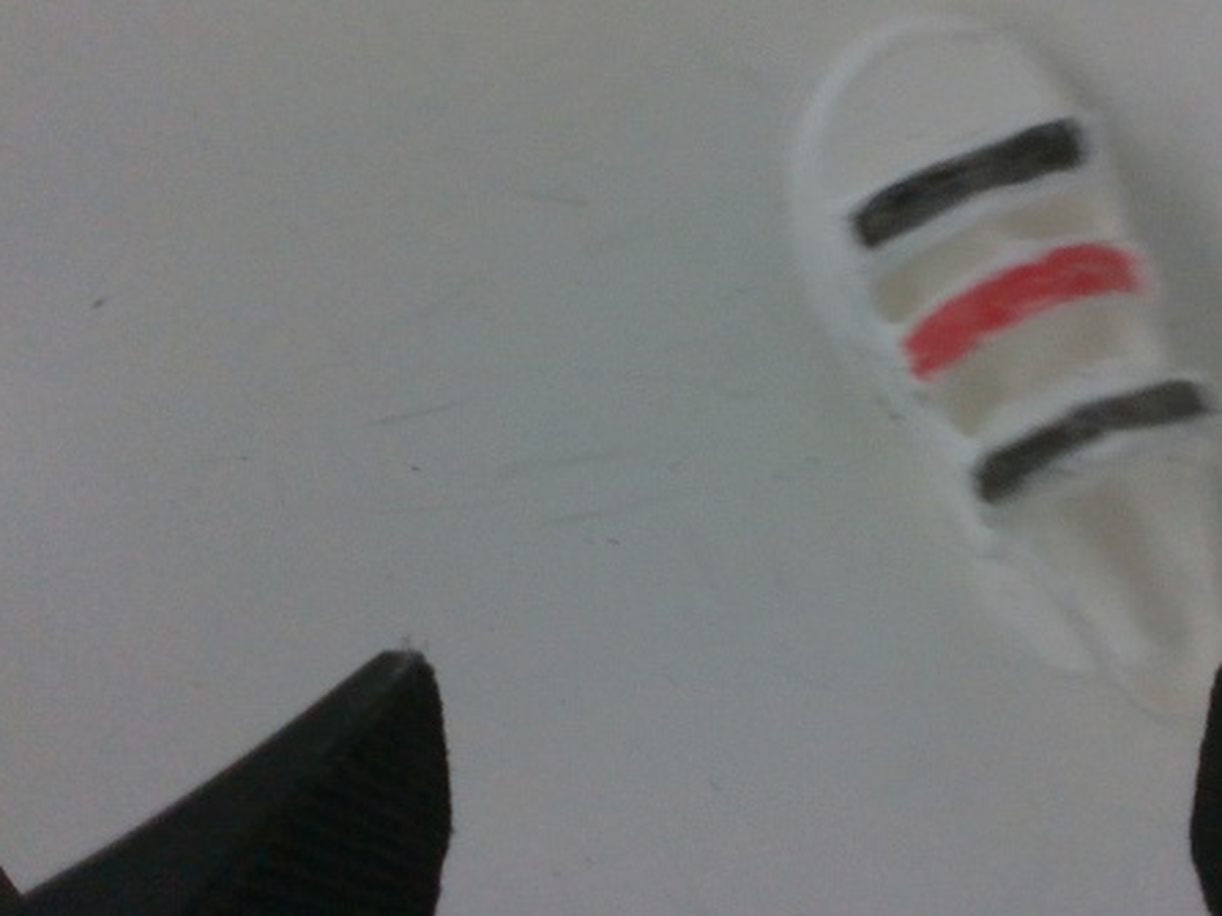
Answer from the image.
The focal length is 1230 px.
Work out how long the shoe is. Round it.
0.13 m
I need the width of the shoe. Round it.
0.05 m
How much distance separates the camera from the shoe? Round it.
0.20 m
